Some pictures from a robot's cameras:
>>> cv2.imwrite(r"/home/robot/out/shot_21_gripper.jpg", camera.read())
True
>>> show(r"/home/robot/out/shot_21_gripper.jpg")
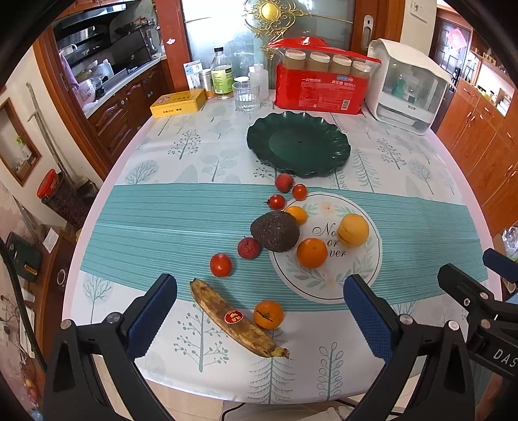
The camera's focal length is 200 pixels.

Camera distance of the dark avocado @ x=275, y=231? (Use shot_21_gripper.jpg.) Its depth is about 27.2 cm.
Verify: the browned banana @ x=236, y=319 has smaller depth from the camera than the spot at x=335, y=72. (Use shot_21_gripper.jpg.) Yes.
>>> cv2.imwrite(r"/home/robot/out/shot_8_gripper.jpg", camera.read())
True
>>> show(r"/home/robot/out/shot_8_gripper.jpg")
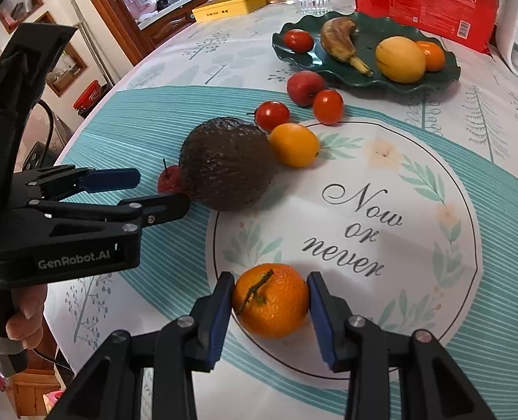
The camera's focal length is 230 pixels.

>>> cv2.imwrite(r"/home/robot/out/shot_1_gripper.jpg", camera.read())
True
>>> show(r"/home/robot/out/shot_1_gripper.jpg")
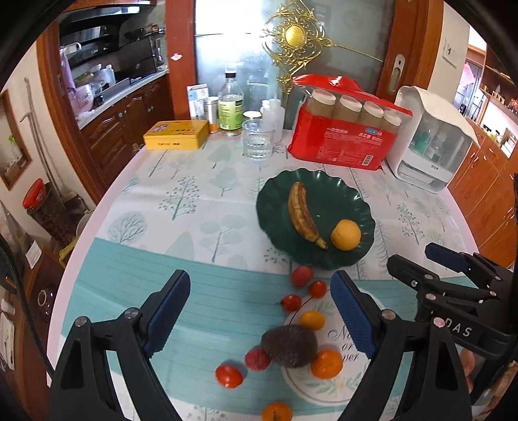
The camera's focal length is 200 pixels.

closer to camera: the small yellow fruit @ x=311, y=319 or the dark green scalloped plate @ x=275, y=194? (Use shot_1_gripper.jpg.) The closer one is the small yellow fruit.
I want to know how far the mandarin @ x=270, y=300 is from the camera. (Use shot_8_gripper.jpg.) 10.0 cm or so.
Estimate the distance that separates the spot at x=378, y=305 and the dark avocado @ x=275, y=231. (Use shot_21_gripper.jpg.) Around 20.1 cm.
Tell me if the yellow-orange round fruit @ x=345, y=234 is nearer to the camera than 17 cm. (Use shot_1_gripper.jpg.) No.
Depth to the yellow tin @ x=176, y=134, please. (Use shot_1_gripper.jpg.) I'd estimate 48.3 cm.
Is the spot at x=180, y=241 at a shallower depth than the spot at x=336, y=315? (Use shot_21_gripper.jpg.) No.
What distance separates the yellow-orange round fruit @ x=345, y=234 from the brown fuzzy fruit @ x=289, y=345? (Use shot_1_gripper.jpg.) Best guess: 20.0 cm.
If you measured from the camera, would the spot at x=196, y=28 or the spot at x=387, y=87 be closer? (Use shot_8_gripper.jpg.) The spot at x=387, y=87, it seems.
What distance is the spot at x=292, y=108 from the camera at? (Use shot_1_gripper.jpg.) Depth: 58.9 cm.
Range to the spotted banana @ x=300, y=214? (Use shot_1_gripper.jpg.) Depth: 33.7 cm.
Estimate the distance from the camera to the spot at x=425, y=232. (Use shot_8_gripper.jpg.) About 12.3 cm.
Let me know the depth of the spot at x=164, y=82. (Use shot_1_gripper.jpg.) The spot at x=164, y=82 sits about 150.0 cm away.
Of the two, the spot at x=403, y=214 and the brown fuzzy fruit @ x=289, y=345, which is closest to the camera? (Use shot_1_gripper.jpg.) Going with the brown fuzzy fruit @ x=289, y=345.
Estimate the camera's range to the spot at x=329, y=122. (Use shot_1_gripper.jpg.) The camera is 39.2 cm from the spot at x=329, y=122.
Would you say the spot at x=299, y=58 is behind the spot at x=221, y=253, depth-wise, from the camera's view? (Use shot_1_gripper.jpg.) Yes.
